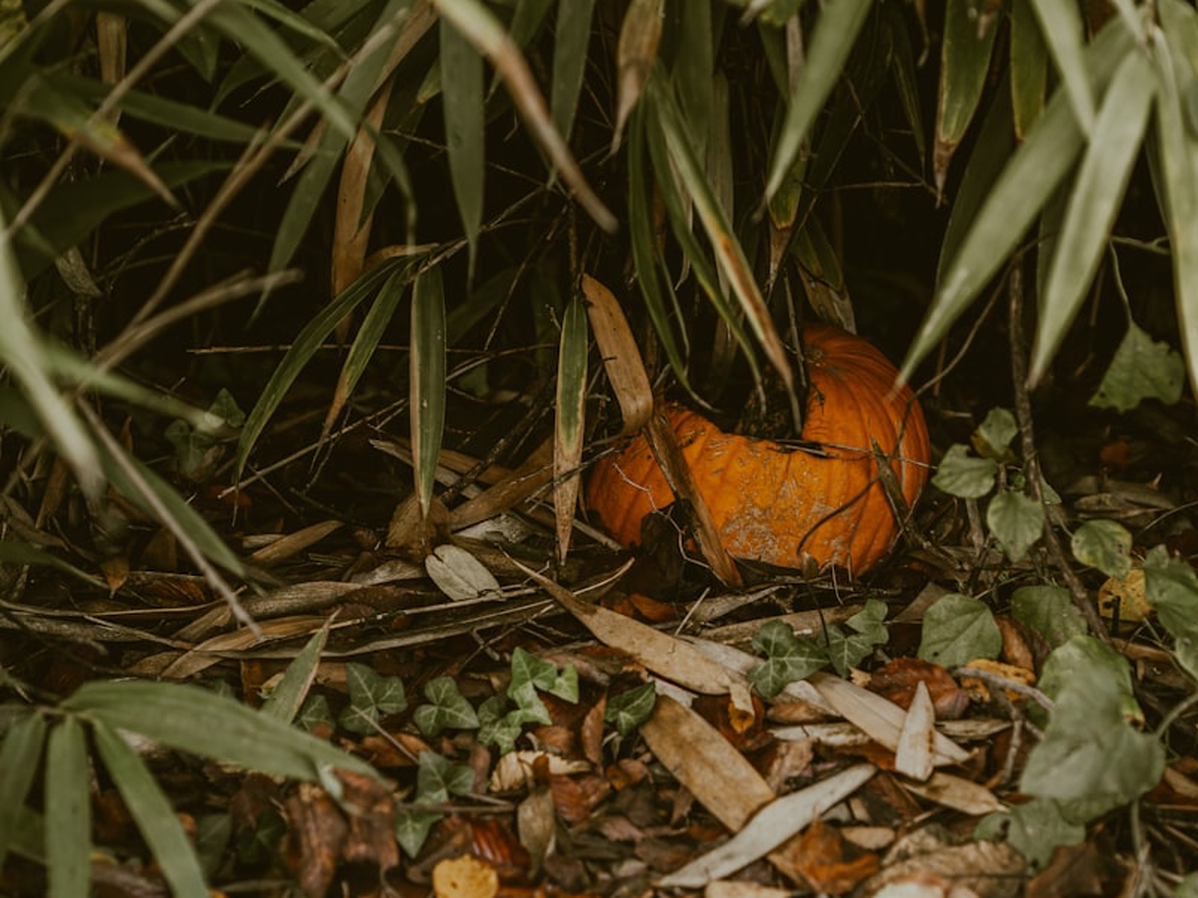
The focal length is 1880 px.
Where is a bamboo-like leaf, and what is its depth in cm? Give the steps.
Pixel: (1013, 202)
Opposite edges: (903, 381), (1121, 29)
Apparent size = √((1121 - 903)² + (381 - 29)²) = 414 px
Actual size ≈ 21.5 cm
Depth = focal length × actual size / apparent size = 1880 × 21.5 / 414 = 97.6 cm
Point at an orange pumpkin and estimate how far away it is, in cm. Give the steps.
Pixel: (795, 475)
Opposite edges: (596, 516), (927, 433)
Apparent size = √((927 - 596)² + (516 - 433)²) = 341 px
Actual size ≈ 24.7 cm
Depth = focal length × actual size / apparent size = 1880 × 24.7 / 341 = 136.2 cm
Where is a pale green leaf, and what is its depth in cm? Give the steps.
Pixel: (1094, 205)
Opposite edges: (1034, 381), (1142, 55)
Apparent size = √((1142 - 1034)² + (381 - 55)²) = 343 px
Actual size ≈ 17.2 cm
Depth = focal length × actual size / apparent size = 1880 × 17.2 / 343 = 94.3 cm
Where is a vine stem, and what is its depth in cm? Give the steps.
Pixel: (1033, 458)
Opposite edges: (1012, 267), (1098, 637)
Apparent size = √((1098 - 1012)² + (637 - 267)²) = 380 px
Actual size ≈ 23.8 cm
Depth = focal length × actual size / apparent size = 1880 × 23.8 / 380 = 117.7 cm
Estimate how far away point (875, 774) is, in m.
1.14
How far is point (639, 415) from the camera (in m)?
1.28
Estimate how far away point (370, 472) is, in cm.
154.3
